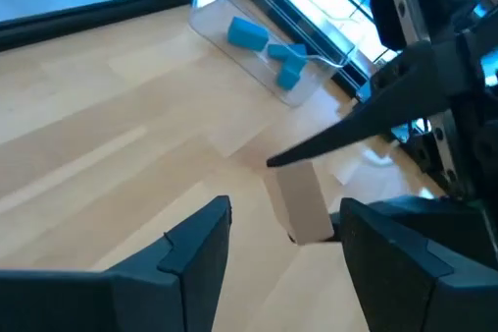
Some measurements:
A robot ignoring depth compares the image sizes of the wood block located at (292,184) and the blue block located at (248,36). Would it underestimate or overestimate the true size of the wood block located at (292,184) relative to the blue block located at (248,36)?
overestimate
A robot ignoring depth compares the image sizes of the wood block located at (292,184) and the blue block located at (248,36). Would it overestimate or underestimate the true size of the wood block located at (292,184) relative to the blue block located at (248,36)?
overestimate
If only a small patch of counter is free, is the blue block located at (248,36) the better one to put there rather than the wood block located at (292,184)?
no
